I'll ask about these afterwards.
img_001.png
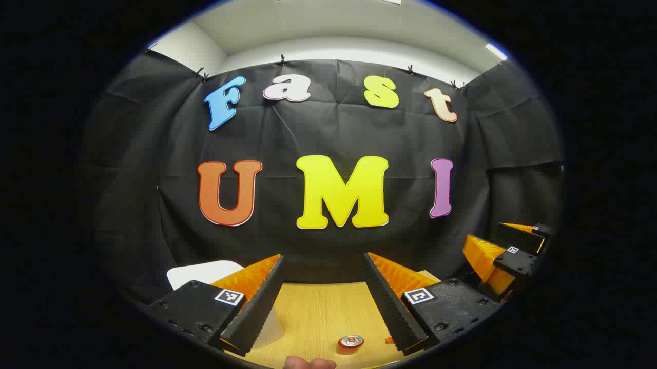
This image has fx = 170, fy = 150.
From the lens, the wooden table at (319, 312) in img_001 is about 16.7 inches away.
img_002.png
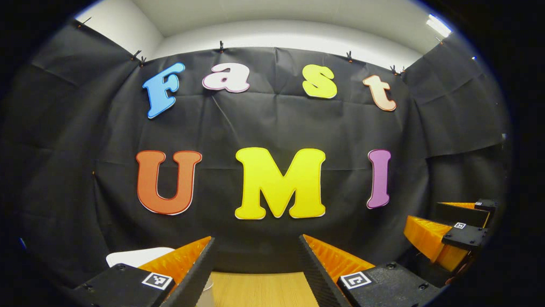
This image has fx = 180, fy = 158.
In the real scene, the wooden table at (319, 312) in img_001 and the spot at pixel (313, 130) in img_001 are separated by 30.9 inches, point to point.
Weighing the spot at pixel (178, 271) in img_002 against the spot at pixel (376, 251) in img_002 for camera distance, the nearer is the spot at pixel (178, 271) in img_002.
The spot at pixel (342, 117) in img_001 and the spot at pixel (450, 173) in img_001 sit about 22.8 inches from each other.
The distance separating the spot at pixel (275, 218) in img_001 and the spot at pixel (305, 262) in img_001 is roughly 8.9 inches.
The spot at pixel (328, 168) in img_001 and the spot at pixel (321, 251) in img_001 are 14.0 inches apart.
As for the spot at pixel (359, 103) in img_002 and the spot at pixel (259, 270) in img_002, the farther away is the spot at pixel (359, 103) in img_002.
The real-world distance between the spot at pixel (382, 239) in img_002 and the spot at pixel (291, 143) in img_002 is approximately 27.1 inches.
